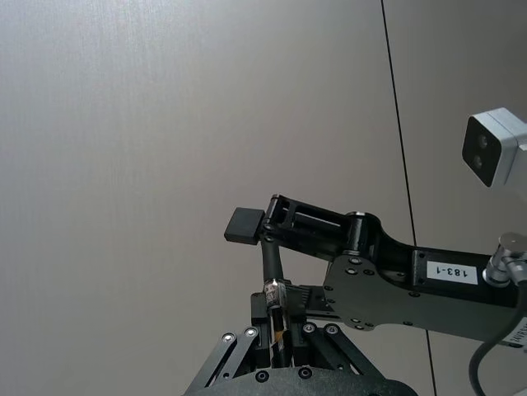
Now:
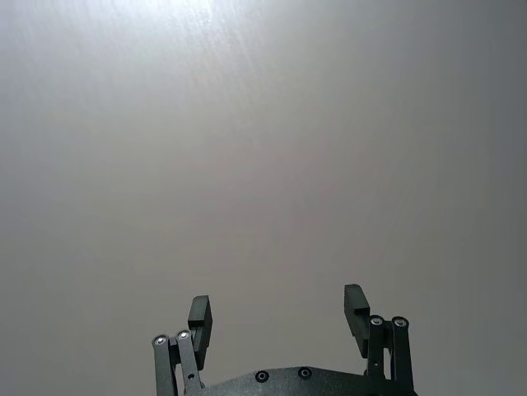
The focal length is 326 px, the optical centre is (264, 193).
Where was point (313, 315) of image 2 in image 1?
[105, 273]
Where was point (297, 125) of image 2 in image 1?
[148, 72]
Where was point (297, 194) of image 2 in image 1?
[125, 142]
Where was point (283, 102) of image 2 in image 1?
[139, 44]
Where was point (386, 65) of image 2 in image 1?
[256, 48]
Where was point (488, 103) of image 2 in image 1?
[335, 115]
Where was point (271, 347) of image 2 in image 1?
[42, 300]
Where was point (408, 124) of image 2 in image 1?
[261, 110]
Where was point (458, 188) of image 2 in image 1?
[288, 182]
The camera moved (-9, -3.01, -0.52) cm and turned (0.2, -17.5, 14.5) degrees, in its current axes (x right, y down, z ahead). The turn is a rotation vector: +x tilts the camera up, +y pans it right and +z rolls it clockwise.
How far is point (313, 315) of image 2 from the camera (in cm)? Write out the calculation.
Match in image 1: (105, 273)
Lens distortion: small
Corrected for the turn = (105, 273) rotated by (-0.2, 17.5, -14.5) degrees = (237, 290)
Shift in x = 237 - 313 = -76 px
Pixels from centre = 237 - 264 = -27 px
Depth = (focal length * move right - pixels from centre * move ahead) / shift = (326 * (-9) - (-27) * (-0.52)) / (-76) = (-2934 - 14.04) / (-76) = -2948.04 / (-76) = 38.8 cm
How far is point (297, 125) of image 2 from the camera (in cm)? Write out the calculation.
Match in image 1: (148, 72)
Lens distortion: small
Corrected for the turn = (148, 72) rotated by (-0.2, 17.5, -14.5) degrees = (227, 100)
Shift in x = 227 - 297 = -70 px
Pixels from centre = 227 - 264 = -37 px
Depth = (focal length * move right - pixels from centre * move ahead) / shift = (326 * (-9) - (-37) * (-0.52)) / (-70) = (-2934 - 19.24) / (-70) = -2953.24 / (-70) = 42.2 cm
